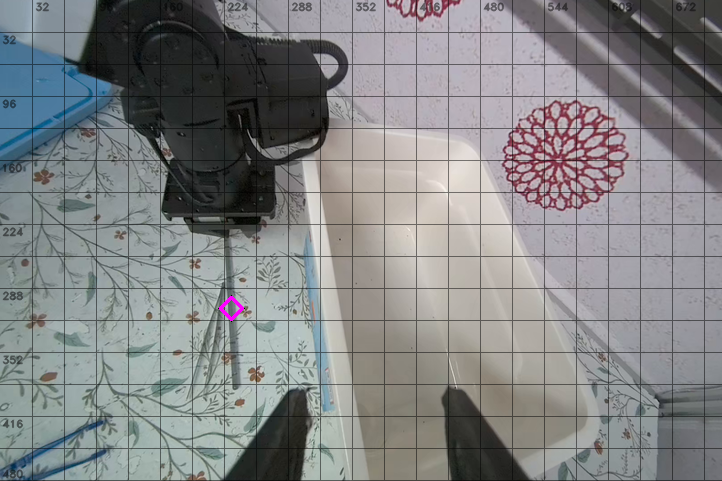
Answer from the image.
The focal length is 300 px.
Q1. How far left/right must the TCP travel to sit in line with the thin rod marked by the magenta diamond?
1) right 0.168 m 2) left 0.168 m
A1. 2

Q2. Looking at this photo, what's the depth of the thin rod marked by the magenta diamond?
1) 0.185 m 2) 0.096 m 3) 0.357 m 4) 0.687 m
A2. 3

